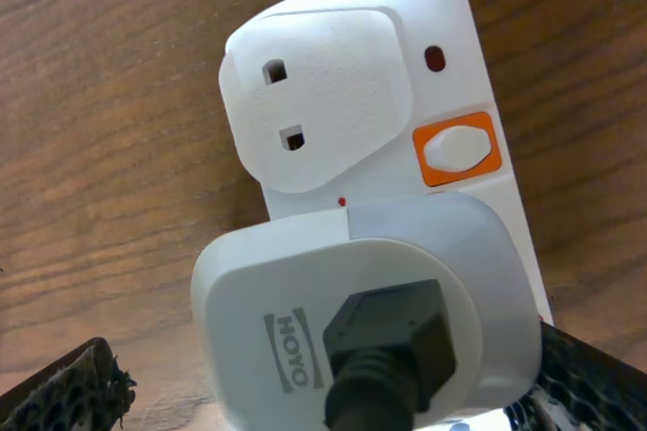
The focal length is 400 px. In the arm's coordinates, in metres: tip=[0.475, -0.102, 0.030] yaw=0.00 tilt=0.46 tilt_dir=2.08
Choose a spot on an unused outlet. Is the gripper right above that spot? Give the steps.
Unused outlet: at (316, 97)
Where the gripper would land: (286, 361)
Error right in the picture ≈ 0.005 m
Error up in the picture ≈ 0.066 m
Picture right, in the arm's axes = (cos(yaw), sin(yaw)) = (cos(0.00), sin(0.00)) = (1.000, 0.000)
Picture up, in the arm's axes = (-sin(yaw), cos(yaw)) = (0.000, 1.000)
Move = error right × picture right + error up × picture up = 0.005 × (1.000, 0.000) + 0.066 × (0.000, 1.000) = (0.005, 0.066) m
New position = tip + move = (0.475, -0.102) + (0.005, 0.066) = (0.480, -0.036) m
Length of the move = √(0.005² + 0.066²) = 0.066 m
Lined up (within 0.02 m)? 0.066 ≥ 0.02, so no
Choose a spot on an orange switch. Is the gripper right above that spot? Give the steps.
Orange switch: at (458, 149)
Where the gripper would land: (286, 361)
Error right in the picture ≈ 0.041 m
Error up in the picture ≈ 0.052 m
Picture right, in the arm's axes = (cos(yaw), sin(yaw)) = (cos(0.00), sin(0.00)) = (1.000, 0.000)
Picture up, in the arm's axes = (-sin(yaw), cos(yaw)) = (0.000, 1.000)
Move = error right × picture right + error up × picture up = 0.041 × (1.000, 0.000) + 0.052 × (0.000, 1.000) = (0.041, 0.052) m
New position = tip + move = (0.475, -0.102) + (0.041, 0.052) = (0.516, -0.050) m
Length of the move = √(0.041² + 0.052²) = 0.066 m
Lined up (within 0.02 m)? 0.066 ≥ 0.02, so no
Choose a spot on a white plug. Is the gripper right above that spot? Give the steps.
White plug: at (316, 279)
Where the gripper would land: (286, 361)
Error right in the picture ≈ 0.010 m
Error up in the picture ≈ 0.023 m
Picture right, in the arm's axes = (cos(yaw), sin(yaw)) = (cos(0.00), sin(0.00)) = (1.000, 0.000)
Picture up, in the arm's axes = (-sin(yaw), cos(yaw)) = (0.000, 1.000)
Move = error right × picture right + error up × picture up = 0.010 × (1.000, 0.000) + 0.023 × (0.000, 1.000) = (0.010, 0.023) m
New position = tip + move = (0.475, -0.102) + (0.010, 0.023) = (0.485, -0.079) m
Length of the move = √(0.010² + 0.023²) = 0.025 m
Lined up (within 0.02 m)? 0.025 ≥ 0.02, so no
